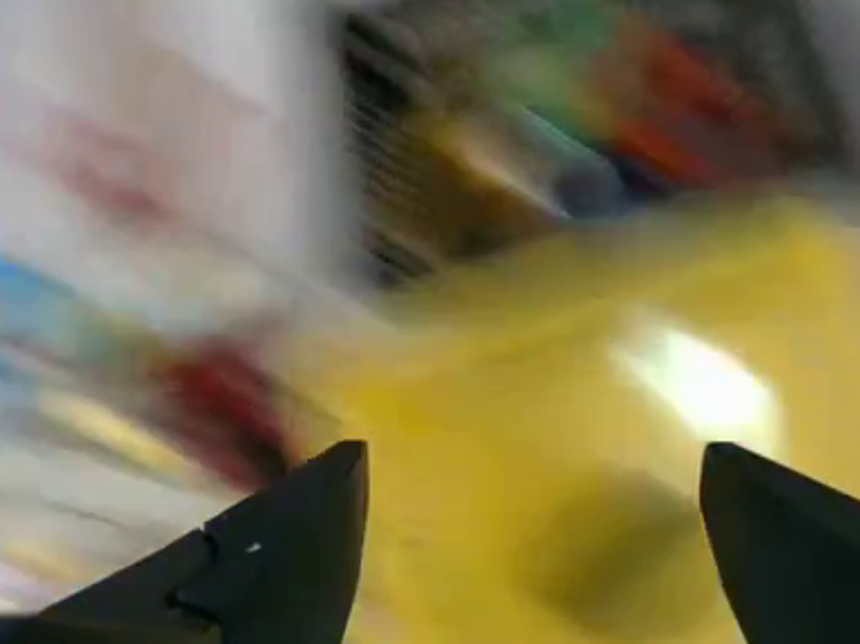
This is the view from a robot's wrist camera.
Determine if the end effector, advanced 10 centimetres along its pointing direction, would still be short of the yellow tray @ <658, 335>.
Yep.
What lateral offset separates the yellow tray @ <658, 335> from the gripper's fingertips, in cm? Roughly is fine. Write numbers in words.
Five centimetres right.
